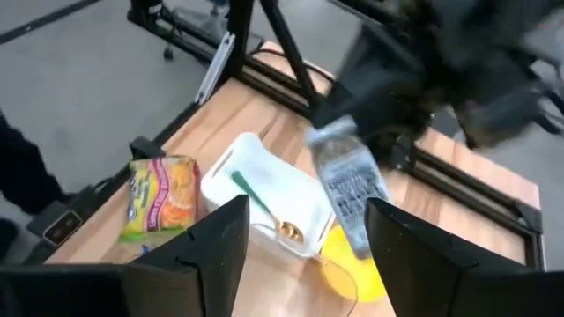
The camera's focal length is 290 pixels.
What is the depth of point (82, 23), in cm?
176.5
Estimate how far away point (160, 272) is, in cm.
4.4
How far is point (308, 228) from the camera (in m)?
0.49
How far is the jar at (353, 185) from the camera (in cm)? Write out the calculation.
Real size ≈ 4.1 cm
Endpoints: (328, 198), (380, 173)
Size in pixels = √((380 - 328)² + (198 - 173)²) = 58 px
Distance from the camera = focal length × real size / size in pixels = 290 × 4.1 / 58 = 20.5 cm
